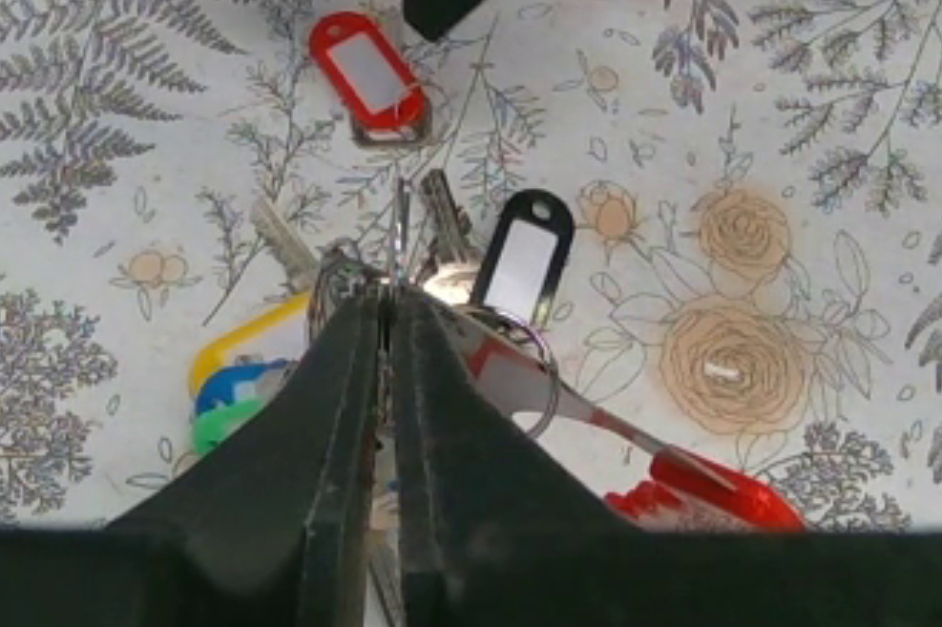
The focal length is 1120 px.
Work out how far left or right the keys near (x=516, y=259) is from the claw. right: 35mm
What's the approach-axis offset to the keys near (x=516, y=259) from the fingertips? 102mm
